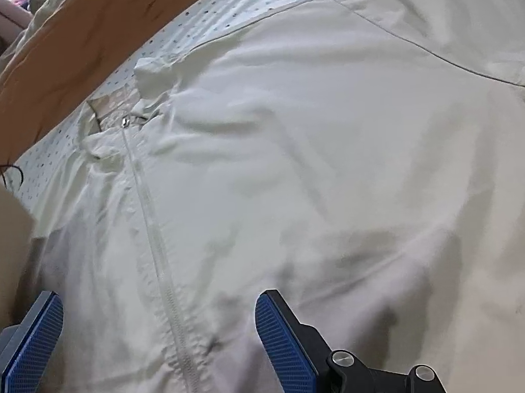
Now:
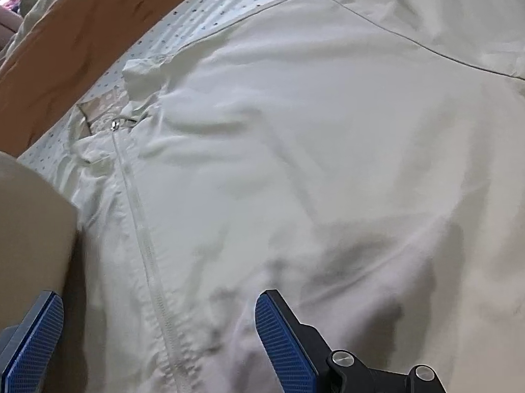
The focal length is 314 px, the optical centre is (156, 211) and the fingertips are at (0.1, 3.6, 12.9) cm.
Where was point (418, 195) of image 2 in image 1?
[426, 196]
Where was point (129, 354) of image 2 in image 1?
[136, 348]
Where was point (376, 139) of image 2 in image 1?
[385, 141]
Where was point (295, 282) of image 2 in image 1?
[306, 279]
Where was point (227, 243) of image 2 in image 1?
[238, 240]
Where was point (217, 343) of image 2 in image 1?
[226, 339]
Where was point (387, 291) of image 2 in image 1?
[393, 289]
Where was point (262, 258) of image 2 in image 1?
[273, 255]
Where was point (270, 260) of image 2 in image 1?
[281, 256]
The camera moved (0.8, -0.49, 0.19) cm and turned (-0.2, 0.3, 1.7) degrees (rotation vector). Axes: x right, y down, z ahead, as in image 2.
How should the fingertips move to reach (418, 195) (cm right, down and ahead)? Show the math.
Same point in image 1: (426, 196)
Lens distortion: too large to triangulate
Depth ≈ 13.2 cm
Right of the camera ≈ 14.9 cm
Down from the camera ≈ -0.9 cm
Offset = (right, down, depth) − fingertips = (14.9, -0.9, 13.2) − (0.1, 3.6, 12.9) = (14.8, -4.5, 0.3) cm
Is that point where the fingertips would close? no
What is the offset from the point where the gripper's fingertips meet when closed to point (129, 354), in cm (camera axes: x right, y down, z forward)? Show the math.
Same point in image 1: (136, 348)
Lens distortion: too large to triangulate
Depth ≈ 23.2 cm
Right of the camera ≈ -2.2 cm
Down from the camera ≈ 11.4 cm
Offset = (right, down, depth) − fingertips = (-2.2, 11.4, 23.2) − (0.1, 3.6, 12.9) = (-2.3, 7.8, 10.3) cm
Is that point where the fingertips would close? no
